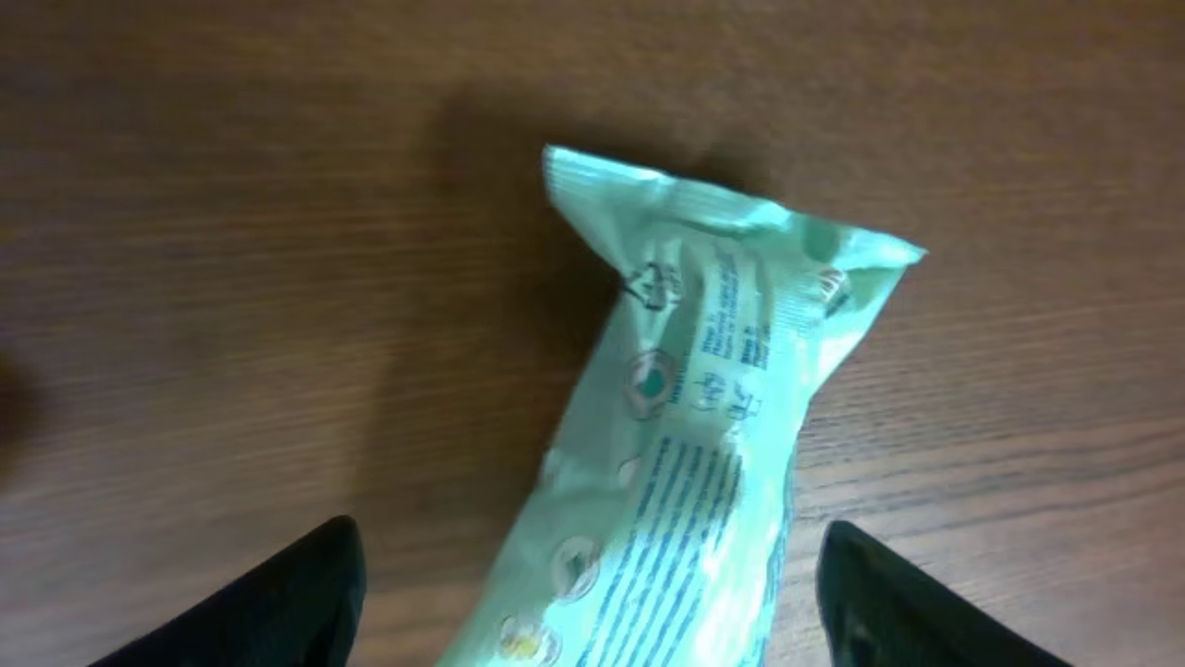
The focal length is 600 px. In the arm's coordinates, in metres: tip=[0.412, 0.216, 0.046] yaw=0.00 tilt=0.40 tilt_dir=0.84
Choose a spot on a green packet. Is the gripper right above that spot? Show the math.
Green packet: at (636, 575)
Going straight down, the gripper lands at: (565, 514)
Gap right in the image ≈ 0.010 m
Gap up in the image ≈ -0.008 m
Image right, in the arm's axes = (cos(yaw), sin(yaw)) = (cos(0.00), sin(0.00)) = (1.000, 0.000)
Image up, in the arm's axes = (-sin(yaw), cos(yaw)) = (0.000, 1.000)
Move = gap right × image right + gap up × image up = 0.010 × (1.000, 0.000) + (-0.008) × (0.000, 1.000) = (0.010, -0.008) m
Goal = tip + move = (0.412, 0.216) + (0.010, -0.008) = (0.422, 0.208) m
Length of the move = √(0.010² + (-0.008)²) = 0.013 m
Lined up (within 0.02 m)? 0.013 < 0.02, so yes
